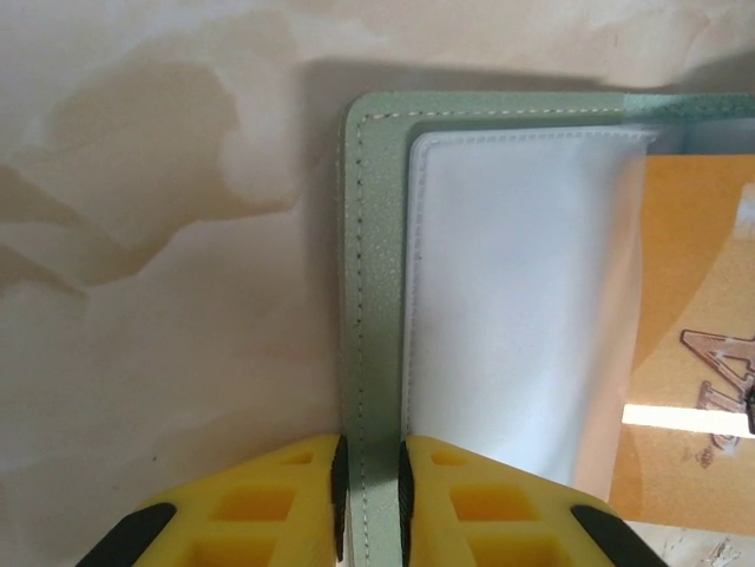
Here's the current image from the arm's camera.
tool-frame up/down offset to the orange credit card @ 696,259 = 3.7 centimeters up
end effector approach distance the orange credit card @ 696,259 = 1.5 centimeters
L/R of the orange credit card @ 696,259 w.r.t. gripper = right
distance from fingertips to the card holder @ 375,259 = 4.2 centimeters
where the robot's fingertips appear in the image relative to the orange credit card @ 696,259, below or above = below
